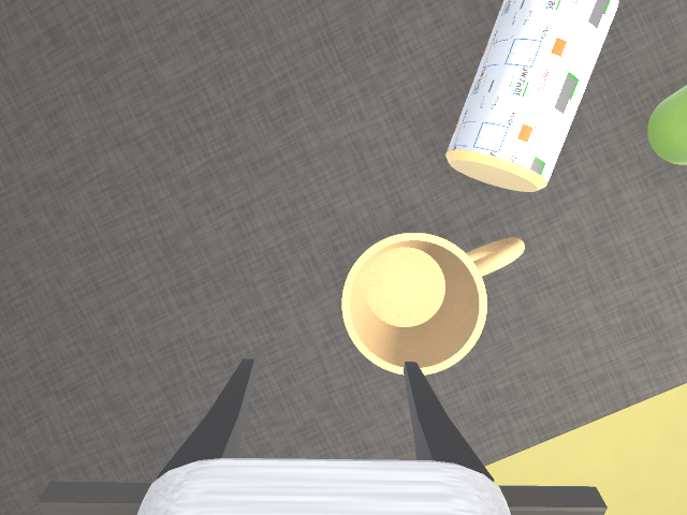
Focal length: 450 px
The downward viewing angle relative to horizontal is 85 deg.
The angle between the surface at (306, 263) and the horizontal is 0 deg.
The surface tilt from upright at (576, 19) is 79 deg.
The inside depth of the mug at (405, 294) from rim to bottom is 7.8 cm.
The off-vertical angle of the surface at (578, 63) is 59 deg.
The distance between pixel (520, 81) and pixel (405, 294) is 15.6 cm.
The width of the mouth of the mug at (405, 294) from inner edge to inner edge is 7.2 cm.
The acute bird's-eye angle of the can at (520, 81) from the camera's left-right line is 70 deg.
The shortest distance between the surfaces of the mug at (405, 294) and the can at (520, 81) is 3.3 cm.
